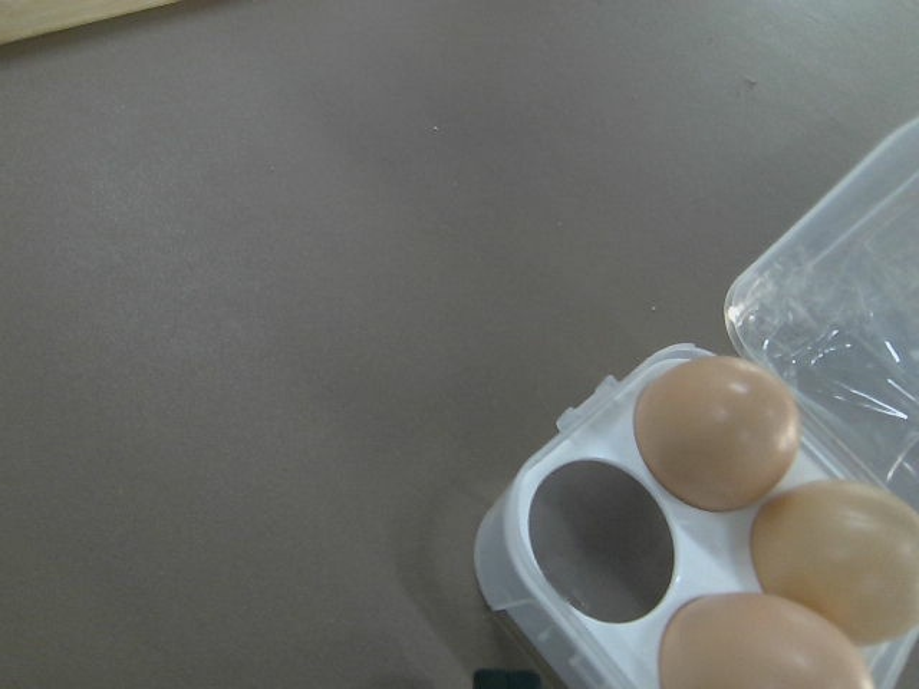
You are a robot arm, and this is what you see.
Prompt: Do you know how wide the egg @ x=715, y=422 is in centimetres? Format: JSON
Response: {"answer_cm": 4.0}

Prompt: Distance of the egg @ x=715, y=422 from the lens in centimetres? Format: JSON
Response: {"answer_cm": 17.0}

